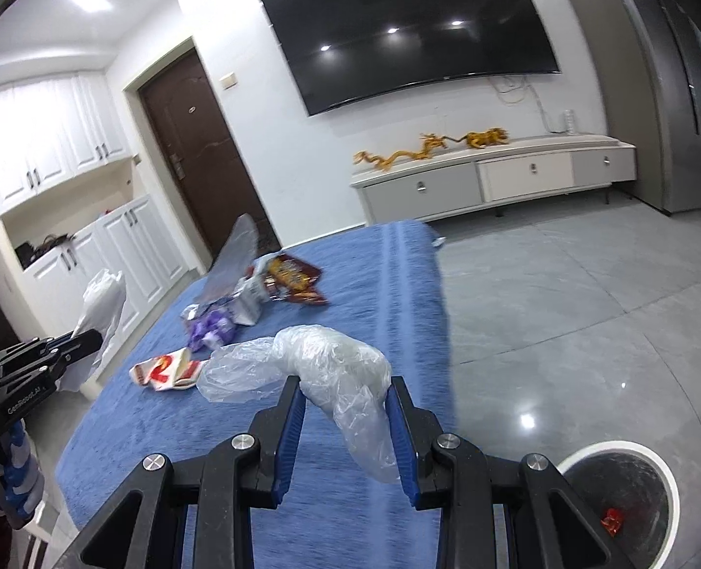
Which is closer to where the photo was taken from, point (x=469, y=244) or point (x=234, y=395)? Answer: point (x=234, y=395)
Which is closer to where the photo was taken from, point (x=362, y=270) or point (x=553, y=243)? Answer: point (x=362, y=270)
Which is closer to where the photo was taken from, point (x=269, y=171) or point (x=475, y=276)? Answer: point (x=475, y=276)
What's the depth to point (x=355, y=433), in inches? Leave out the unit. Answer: 3.9
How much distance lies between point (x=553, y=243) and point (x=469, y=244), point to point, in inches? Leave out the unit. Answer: 16.7
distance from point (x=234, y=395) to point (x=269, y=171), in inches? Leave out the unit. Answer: 70.6
